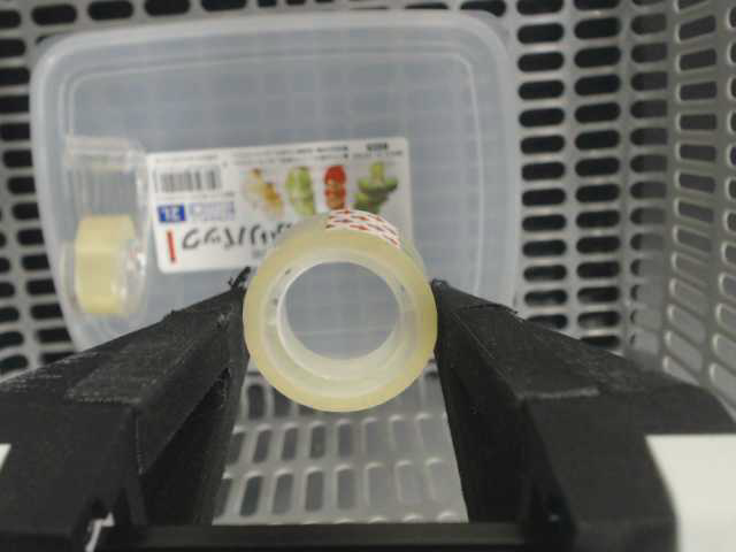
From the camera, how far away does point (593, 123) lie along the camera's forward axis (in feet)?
1.277

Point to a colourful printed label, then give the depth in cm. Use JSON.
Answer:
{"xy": [277, 196], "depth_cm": 32.1}

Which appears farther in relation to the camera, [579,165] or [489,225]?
[579,165]

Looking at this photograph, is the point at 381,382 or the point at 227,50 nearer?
the point at 381,382

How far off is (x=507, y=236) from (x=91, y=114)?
189 millimetres

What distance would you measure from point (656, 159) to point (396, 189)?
0.525ft

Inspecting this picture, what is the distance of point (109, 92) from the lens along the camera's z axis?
0.311 m

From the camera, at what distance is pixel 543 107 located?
388 mm

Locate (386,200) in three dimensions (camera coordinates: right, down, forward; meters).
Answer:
(0.014, -0.031, 0.322)

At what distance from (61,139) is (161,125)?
4.3 centimetres

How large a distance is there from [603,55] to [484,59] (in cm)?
10.9

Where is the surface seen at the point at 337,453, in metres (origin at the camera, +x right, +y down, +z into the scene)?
(-0.009, 0.097, 0.389)

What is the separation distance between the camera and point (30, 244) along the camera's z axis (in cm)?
40.6

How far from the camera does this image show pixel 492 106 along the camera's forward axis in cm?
31.3

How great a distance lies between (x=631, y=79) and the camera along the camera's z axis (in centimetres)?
38.6

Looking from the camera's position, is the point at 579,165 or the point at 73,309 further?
the point at 579,165

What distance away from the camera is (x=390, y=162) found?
0.318 m

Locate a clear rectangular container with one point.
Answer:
[460, 139]

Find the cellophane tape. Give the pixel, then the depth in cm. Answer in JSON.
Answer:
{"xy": [342, 313], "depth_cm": 33.4}

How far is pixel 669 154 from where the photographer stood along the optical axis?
14.87 inches
